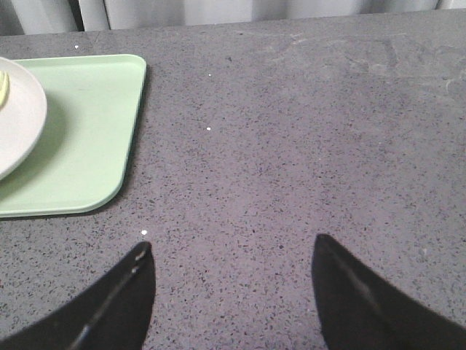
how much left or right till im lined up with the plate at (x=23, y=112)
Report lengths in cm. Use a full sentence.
With respect to the gripper tips, the lateral displacement of the plate at (x=23, y=112) is 24.7 centimeters left.
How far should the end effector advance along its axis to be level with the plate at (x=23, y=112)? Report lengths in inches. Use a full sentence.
The axial distance from the jaws to the plate at (x=23, y=112) is 12.5 inches.
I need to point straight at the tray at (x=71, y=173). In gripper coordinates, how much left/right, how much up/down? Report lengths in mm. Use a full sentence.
The sideways and vertical offset from the gripper's axis to the tray at (x=71, y=173) is 162 millimeters left and 61 millimeters down.
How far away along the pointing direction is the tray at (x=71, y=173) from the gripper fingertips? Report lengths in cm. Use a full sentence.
Ignoring sideways offset, the tray at (x=71, y=173) is ahead of the fingertips along the tool axis by 23.3 centimeters.
